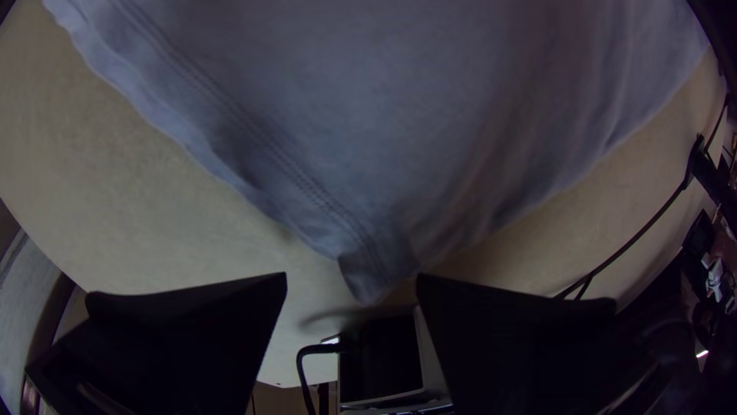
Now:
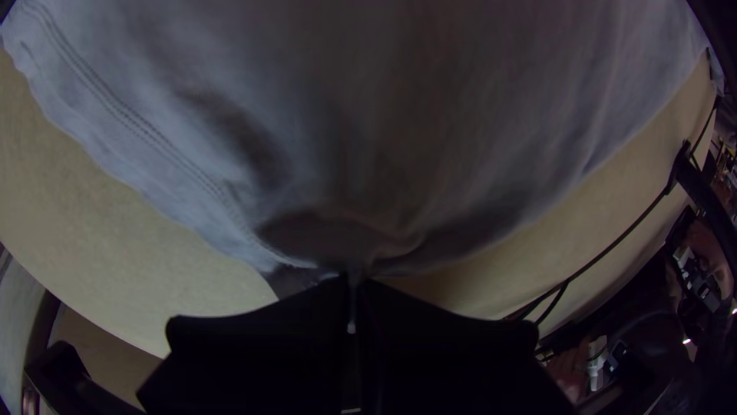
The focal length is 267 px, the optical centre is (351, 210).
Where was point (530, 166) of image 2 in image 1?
[563, 137]
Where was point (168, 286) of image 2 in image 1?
[196, 256]
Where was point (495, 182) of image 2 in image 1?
[534, 150]
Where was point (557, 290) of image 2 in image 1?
[581, 285]
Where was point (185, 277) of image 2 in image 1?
[217, 244]
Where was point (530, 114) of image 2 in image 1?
[562, 86]
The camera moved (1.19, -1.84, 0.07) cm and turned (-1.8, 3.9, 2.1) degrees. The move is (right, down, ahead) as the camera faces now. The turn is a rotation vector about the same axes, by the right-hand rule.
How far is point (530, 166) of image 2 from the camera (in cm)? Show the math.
Match in image 1: (563, 137)
Lens distortion: too large to triangulate
Depth ≈ 8.2 cm
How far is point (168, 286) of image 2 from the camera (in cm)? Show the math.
Match in image 1: (196, 256)
Lens distortion: too large to triangulate
Depth ≈ 11.9 cm
